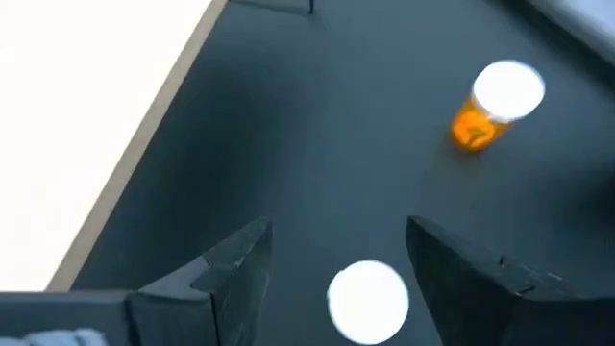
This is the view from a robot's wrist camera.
tip-to-white-capped bottle at column 368, row 300 offset (meters; use signs: + is right and down and forward):
[0.024, 0.076, 0.047]
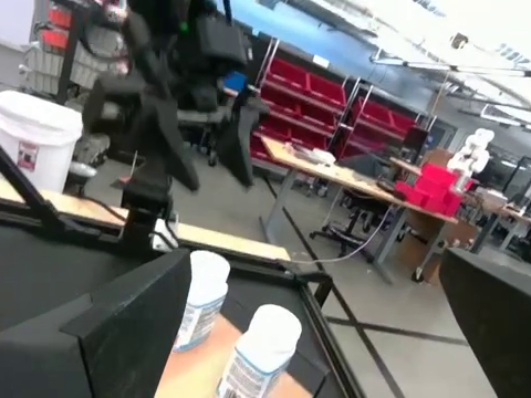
tip-to-white bottles offset (meters; use signs: + is right and down and forward):
[-0.079, 0.130, 0.167]
